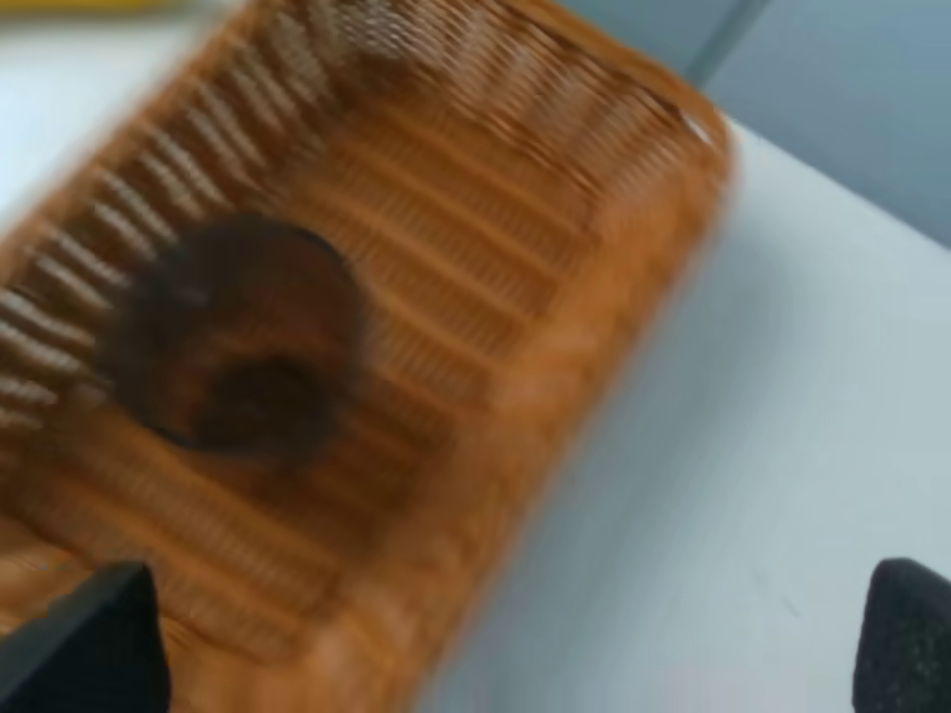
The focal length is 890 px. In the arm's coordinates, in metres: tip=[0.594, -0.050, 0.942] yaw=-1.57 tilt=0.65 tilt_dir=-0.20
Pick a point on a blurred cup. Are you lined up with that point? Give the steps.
Blurred cup: at (239, 358)
Going straight down, the gripper lands at: (401, 587)
Error right in the image ≈ -0.059 m
Error up in the image ≈ 0.083 m
Image right, in the arm's axes = (cos(yaw), sin(yaw)) = (cos(-1.57), sin(-1.57)) = (0.001, -1.000)
Image up, in the arm's axes = (-sin(yaw), cos(yaw)) = (1.000, 0.001)
Move = error right * image right + error up * image up = -0.059 * (0.001, -1.000) + 0.083 * (1.000, 0.001) = (0.083, 0.059) m
New position = tip + move = (0.594, -0.050) + (0.083, 0.059) = (0.677, 0.009) m
Length of the move = sqrt(0.083^2 + 0.059^2) = 0.102 m
Lined up (within 0.02 m)? 0.102 >= 0.02, so no
